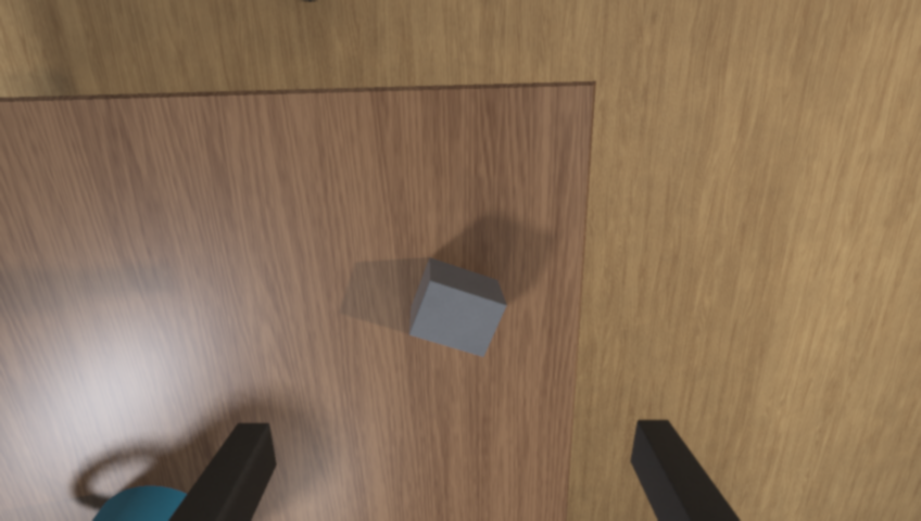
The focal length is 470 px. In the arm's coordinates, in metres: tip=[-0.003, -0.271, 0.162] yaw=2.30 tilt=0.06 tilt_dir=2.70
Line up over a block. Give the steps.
Block: at (456, 307)
Going straight down, the gripper lands at: (439, 255)
Error right in the image ≈ 0.007 m
Error up in the image ≈ -0.014 m
Image right, in the arm's axes = (cos(yaw), sin(yaw)) = (cos(2.30), sin(2.30)) = (-0.666, 0.746)
Image up, in the arm's axes = (-sin(yaw), cos(yaw)) = (-0.746, -0.666)
Move = error right × image right + error up × image up = 0.007 × (-0.666, 0.746) + (-0.014) × (-0.746, -0.666) = (0.006, 0.015) m
Goal = tip + move = (-0.003, -0.271) + (0.006, 0.015) = (0.003, -0.256) m
Length of the move = √(0.006² + 0.015²) = 0.016 m
Lined up before moving (within 0.02 m)? 0.016 < 0.02, so yes
